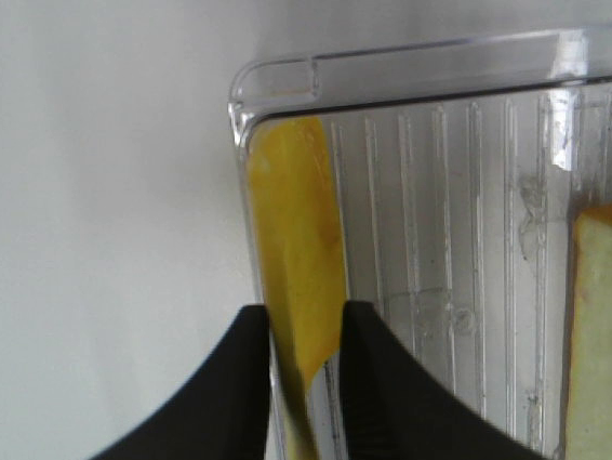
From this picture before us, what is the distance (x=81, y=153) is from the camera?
173 mm

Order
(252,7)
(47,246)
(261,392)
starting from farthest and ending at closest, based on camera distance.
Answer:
(47,246), (252,7), (261,392)

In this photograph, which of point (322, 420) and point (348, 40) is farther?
point (322, 420)

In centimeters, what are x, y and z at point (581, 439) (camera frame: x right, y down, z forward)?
(9.7, 7.4, 19.4)

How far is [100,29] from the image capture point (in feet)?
0.532

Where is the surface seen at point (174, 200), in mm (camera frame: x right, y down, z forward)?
(-44, -10, 179)

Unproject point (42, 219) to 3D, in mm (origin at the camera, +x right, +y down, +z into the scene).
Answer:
(-88, -4, 180)

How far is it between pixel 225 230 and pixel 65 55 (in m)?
0.074

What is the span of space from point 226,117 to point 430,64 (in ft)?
0.222

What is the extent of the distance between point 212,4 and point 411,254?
0.105 m

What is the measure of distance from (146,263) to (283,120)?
0.225 feet

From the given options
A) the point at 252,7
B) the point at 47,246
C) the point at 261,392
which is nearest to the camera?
the point at 261,392

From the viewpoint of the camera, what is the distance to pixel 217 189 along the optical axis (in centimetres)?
17.9

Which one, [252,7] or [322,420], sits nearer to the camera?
[252,7]

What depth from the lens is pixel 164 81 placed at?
0.167m

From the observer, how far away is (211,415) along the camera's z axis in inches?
3.02

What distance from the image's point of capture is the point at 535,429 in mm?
210

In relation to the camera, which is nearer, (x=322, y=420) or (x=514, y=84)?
(x=514, y=84)

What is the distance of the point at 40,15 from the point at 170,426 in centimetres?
14.1

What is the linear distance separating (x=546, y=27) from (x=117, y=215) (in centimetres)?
15.2

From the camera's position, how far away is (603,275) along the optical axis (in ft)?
0.559

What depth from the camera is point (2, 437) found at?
0.669 feet

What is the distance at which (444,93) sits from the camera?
17.1 centimetres
